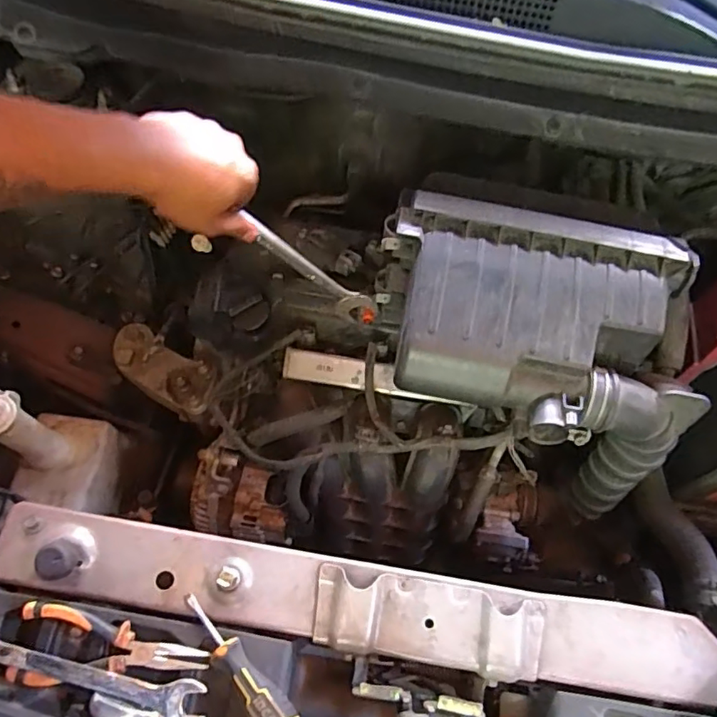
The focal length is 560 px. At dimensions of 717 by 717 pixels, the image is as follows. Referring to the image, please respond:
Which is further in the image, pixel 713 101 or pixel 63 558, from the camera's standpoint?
pixel 713 101

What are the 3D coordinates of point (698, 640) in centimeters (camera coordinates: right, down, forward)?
(29.4, 24.4, 46.3)

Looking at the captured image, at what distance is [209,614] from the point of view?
45.7cm

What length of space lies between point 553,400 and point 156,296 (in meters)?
0.577

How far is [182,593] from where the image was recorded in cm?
46.3

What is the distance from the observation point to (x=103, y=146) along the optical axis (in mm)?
393

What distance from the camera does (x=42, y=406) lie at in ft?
2.331

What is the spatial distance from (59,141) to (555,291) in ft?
1.316

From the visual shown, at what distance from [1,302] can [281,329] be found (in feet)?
1.199

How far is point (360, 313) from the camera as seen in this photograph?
0.619 m

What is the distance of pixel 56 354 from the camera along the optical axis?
0.728 m

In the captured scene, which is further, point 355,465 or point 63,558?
point 355,465

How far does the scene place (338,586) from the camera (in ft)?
1.531

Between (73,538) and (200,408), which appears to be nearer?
(73,538)

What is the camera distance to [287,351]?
623 millimetres

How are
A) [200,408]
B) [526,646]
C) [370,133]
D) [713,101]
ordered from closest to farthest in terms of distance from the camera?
[526,646] → [713,101] → [200,408] → [370,133]

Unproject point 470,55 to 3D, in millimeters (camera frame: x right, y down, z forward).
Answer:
(100, -269, 539)

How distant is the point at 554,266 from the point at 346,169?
0.401 m

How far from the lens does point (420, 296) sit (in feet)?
1.673

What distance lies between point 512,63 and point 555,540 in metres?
0.577

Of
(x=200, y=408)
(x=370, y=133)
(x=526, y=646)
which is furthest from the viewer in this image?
(x=370, y=133)

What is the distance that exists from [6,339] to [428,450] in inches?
21.48

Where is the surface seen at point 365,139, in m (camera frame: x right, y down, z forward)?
(0.011, -0.299, 0.819)
